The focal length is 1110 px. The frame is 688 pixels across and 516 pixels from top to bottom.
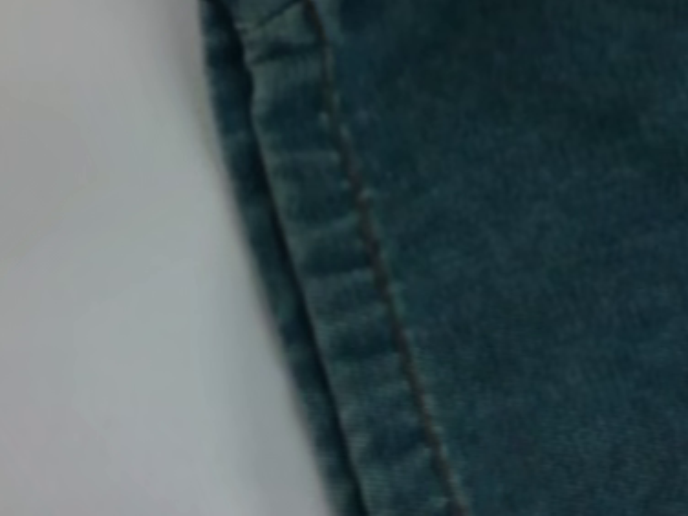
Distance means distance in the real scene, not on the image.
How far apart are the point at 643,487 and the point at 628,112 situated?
74mm

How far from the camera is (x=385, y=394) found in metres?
0.22

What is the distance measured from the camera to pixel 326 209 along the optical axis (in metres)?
0.22

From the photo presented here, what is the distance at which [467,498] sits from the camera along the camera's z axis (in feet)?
0.71

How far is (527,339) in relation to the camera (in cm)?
22.2

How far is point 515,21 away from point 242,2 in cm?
5.6

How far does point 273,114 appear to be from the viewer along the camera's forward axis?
0.22m

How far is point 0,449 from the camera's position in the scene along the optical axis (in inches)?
8.61

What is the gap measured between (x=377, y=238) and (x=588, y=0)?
0.07m

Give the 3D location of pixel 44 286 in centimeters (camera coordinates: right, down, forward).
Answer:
(-6.1, 0.6, 22.3)

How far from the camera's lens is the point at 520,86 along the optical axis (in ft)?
0.75

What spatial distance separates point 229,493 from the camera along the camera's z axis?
21.9 centimetres

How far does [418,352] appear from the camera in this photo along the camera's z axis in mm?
221

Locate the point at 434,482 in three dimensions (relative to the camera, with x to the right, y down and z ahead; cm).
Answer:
(1.7, 4.3, 21.7)

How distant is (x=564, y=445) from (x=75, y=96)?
0.12m

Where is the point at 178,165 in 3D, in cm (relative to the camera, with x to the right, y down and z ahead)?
(-3.4, -1.9, 22.8)

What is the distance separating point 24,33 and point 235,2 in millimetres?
46

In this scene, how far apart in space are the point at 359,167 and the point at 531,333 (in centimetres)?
4.8
